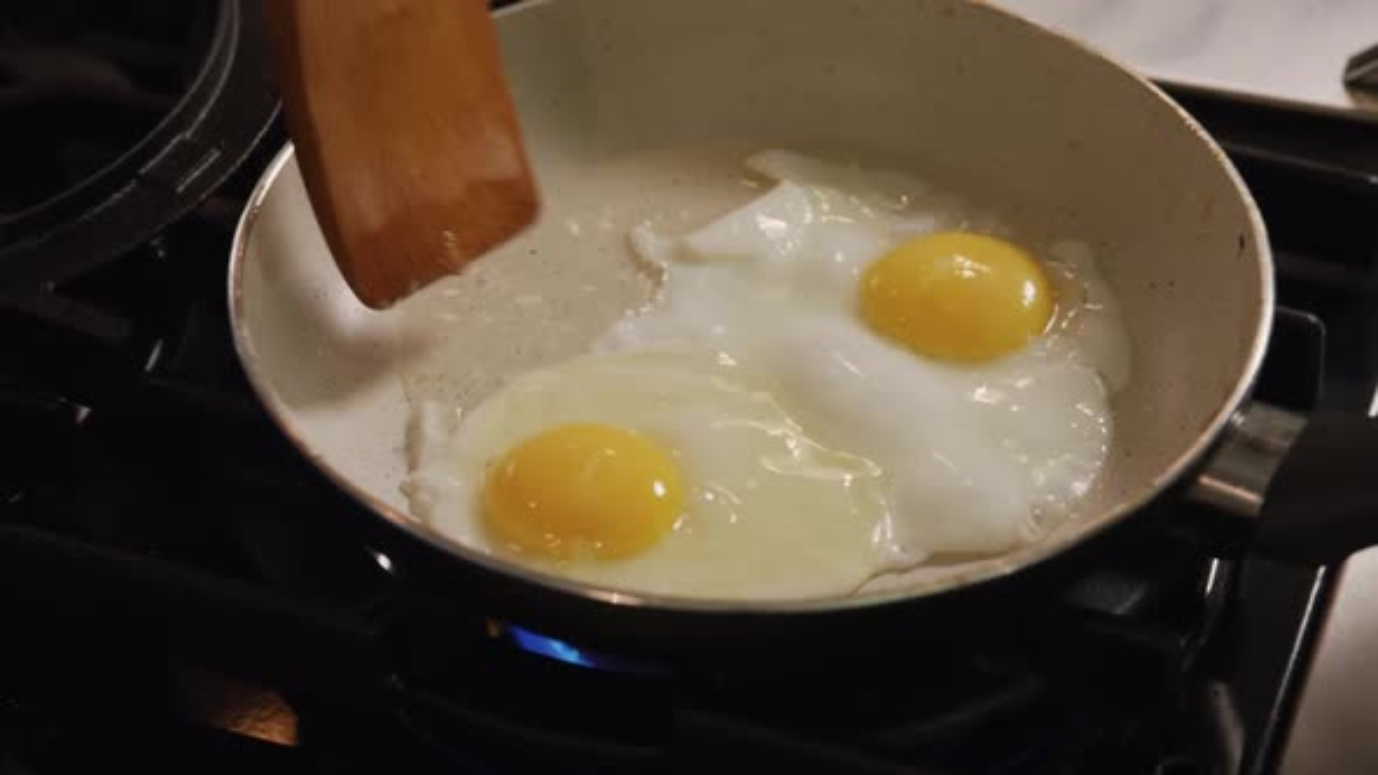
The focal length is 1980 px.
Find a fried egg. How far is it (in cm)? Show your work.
Location: (799, 398)
Edges: (414, 496), (1115, 320)
Size in pixels = √((1115 - 414)² + (496 - 320)²) = 723 px
True size ≈ 15.9 cm
Distance = focal length × true size / size in pixels = 1980 × 15.9 / 723 = 43.5 cm
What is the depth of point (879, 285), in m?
0.46
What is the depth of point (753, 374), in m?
0.44
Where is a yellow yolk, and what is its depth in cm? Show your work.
Location: (582, 493)
Edges: (484, 498), (683, 489)
Size in pixels = √((683 - 484)² + (498 - 489)²) = 199 px
True size ≈ 4.1 cm
Distance = focal length × true size / size in pixels = 1980 × 4.1 / 199 = 40.8 cm
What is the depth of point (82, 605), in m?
0.38
